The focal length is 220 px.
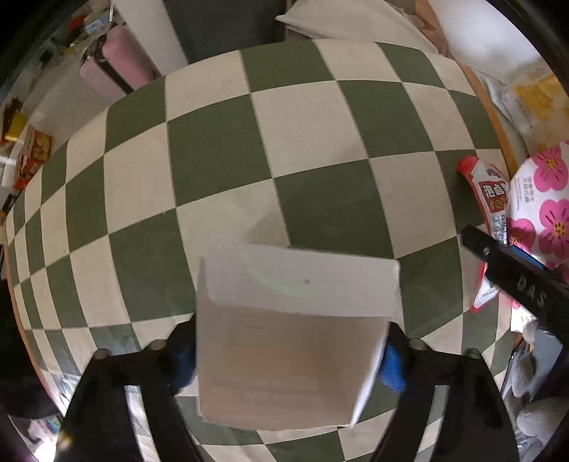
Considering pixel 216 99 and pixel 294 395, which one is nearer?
pixel 294 395

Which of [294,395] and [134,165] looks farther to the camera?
[134,165]

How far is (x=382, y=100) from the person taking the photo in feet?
0.480

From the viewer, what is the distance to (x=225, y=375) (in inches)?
2.56

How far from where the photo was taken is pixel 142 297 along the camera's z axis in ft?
0.458

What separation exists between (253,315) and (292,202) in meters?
0.092

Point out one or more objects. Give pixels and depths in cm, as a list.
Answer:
- small white cardboard box [295, 338]: 6.8 cm
- bench [221, 149]: 14.3 cm

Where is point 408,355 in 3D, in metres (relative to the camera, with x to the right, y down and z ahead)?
(0.049, 0.045, 0.068)

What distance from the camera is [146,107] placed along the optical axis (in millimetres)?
139

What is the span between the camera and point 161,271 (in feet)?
0.457

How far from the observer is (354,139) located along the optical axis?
0.145 metres

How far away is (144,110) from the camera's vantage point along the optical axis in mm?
139

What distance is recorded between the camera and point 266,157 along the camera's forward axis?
14.3 centimetres

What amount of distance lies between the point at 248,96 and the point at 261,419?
202 millimetres

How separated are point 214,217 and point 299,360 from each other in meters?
0.108

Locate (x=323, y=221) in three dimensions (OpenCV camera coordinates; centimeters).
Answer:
(2.5, -1.4, 14.5)

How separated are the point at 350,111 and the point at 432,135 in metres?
0.084
